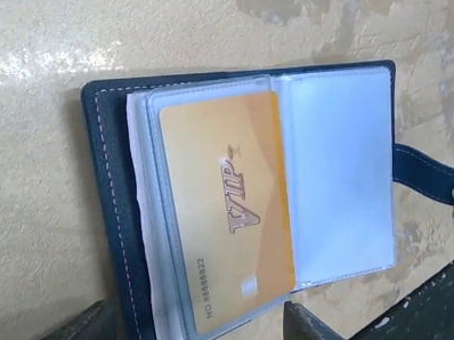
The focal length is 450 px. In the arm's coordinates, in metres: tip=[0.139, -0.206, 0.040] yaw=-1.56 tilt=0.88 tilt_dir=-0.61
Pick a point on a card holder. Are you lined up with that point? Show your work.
Card holder: at (107, 221)
Where the gripper would land, going straight down: (169, 295)
Error right in the image ≈ -0.023 m
Error up in the image ≈ 0.028 m
Image right, in the arm's axes = (cos(yaw), sin(yaw)) = (cos(-1.56), sin(-1.56)) = (0.011, -1.000)
Image up, in the arm's axes = (-sin(yaw), cos(yaw)) = (1.000, 0.011)
Move = error right × image right + error up × image up = -0.023 × (0.011, -1.000) + 0.028 × (1.000, 0.011) = (0.028, 0.023) m
Goal = tip + move = (0.139, -0.206) + (0.028, 0.023) = (0.167, -0.183) m
Length of the move = √(0.028² + 0.023²) = 0.036 m
Lined up (within 0.02 m)? 0.036 ≥ 0.02, so no
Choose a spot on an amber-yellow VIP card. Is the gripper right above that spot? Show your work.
Amber-yellow VIP card: at (221, 227)
Where the gripper would land, going straight down: (169, 295)
Error right in the image ≈ 0.023 m
Error up in the image ≈ 0.023 m
Image right, in the arm's axes = (cos(yaw), sin(yaw)) = (cos(-1.56), sin(-1.56)) = (0.011, -1.000)
Image up, in the arm's axes = (-sin(yaw), cos(yaw)) = (1.000, 0.011)
Move = error right × image right + error up × image up = 0.023 × (0.011, -1.000) + 0.023 × (1.000, 0.011) = (0.023, -0.023) m
Goal = tip + move = (0.139, -0.206) + (0.023, -0.023) = (0.162, -0.229) m
Length of the move = √(0.023² + (-0.023)²) = 0.033 m
Lined up (within 0.02 m)? 0.033 ≥ 0.02, so no
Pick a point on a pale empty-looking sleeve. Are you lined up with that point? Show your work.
Pale empty-looking sleeve: at (337, 176)
Where the gripper would land, going straight down: (169, 295)
Error right in the image ≈ 0.083 m
Error up in the image ≈ 0.042 m
Image right, in the arm's axes = (cos(yaw), sin(yaw)) = (cos(-1.56), sin(-1.56)) = (0.011, -1.000)
Image up, in the arm's axes = (-sin(yaw), cos(yaw)) = (1.000, 0.011)
Move = error right × image right + error up × image up = 0.083 × (0.011, -1.000) + 0.042 × (1.000, 0.011) = (0.043, -0.083) m
Goal = tip + move = (0.139, -0.206) + (0.043, -0.083) = (0.182, -0.289) m
Length of the move = √(0.043² + (-0.083)²) = 0.093 m
Lined up (within 0.02 m)? 0.093 ≥ 0.02, so no
